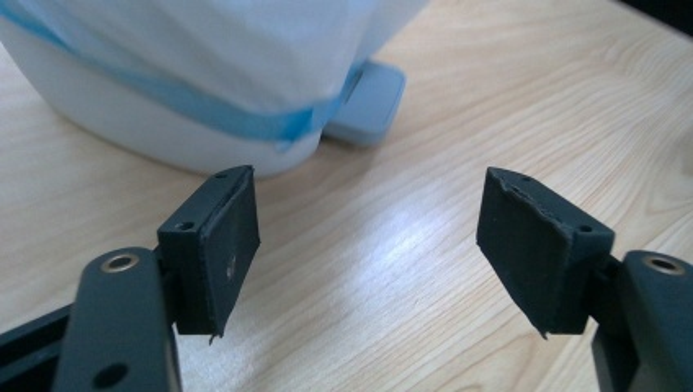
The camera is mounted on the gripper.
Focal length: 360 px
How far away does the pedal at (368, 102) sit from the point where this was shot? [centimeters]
Somewhere near 20.3 cm.
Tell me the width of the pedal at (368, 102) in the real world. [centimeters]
That'd be about 2.9 cm.
